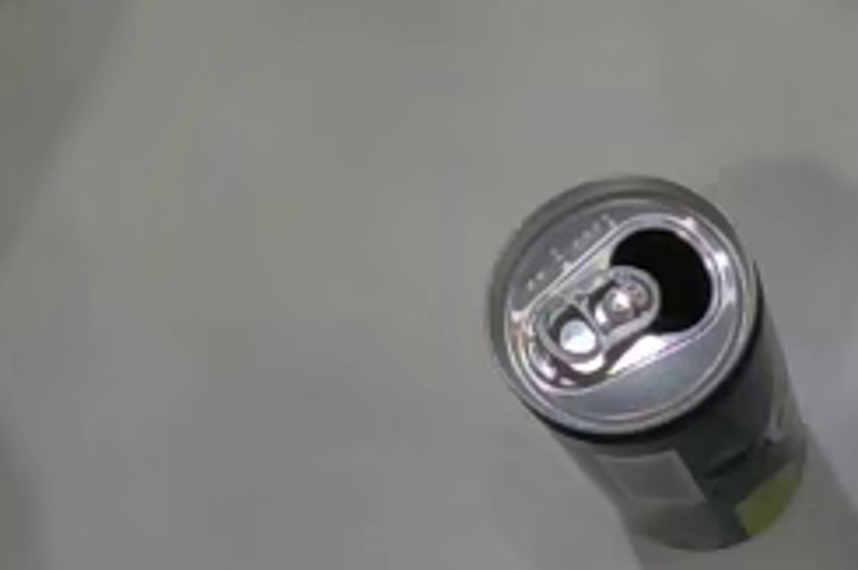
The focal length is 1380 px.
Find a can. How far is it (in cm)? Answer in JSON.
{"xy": [653, 340], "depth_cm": 25.8}
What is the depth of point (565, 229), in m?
0.267
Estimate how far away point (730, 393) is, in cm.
25.8
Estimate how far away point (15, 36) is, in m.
0.447
